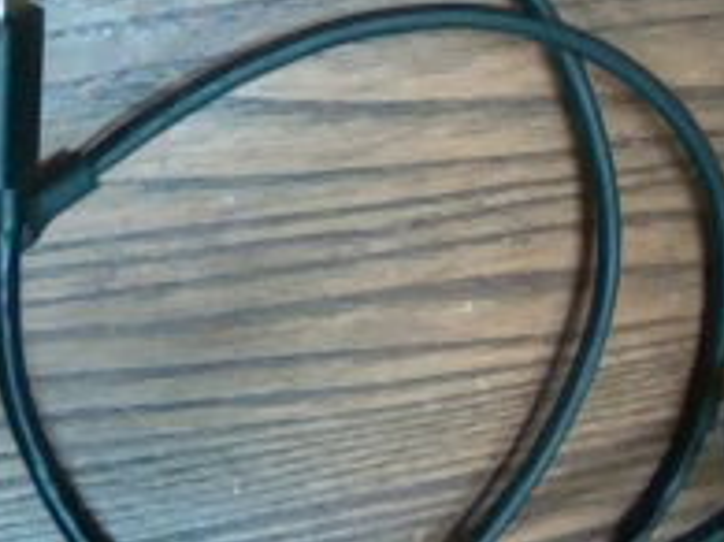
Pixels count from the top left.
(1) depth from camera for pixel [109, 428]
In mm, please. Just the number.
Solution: 190
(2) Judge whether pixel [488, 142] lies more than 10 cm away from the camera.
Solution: yep
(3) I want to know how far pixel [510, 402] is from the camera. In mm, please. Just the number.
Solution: 217
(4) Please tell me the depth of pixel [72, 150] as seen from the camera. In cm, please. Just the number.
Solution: 17.7
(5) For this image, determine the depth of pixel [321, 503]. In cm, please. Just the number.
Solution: 20.7
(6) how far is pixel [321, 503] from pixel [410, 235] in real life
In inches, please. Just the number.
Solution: 1.9
